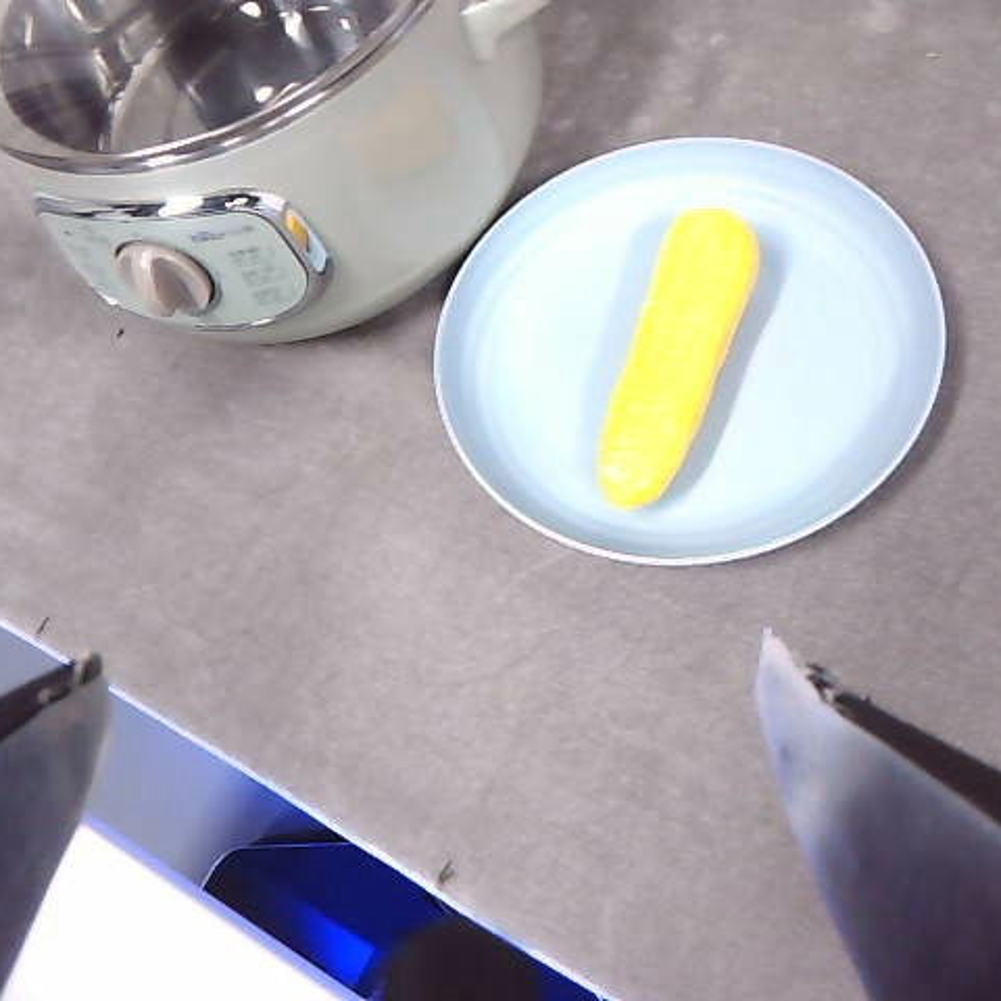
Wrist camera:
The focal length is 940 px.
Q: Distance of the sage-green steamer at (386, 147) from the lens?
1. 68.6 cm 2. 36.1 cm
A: 2.
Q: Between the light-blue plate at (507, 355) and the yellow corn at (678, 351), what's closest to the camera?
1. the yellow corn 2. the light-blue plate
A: 1.
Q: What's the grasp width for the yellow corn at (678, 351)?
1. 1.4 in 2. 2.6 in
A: 1.
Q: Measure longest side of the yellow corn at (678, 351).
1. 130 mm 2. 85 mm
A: 1.
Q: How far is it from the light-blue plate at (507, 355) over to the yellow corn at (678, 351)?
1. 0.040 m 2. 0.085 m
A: 2.
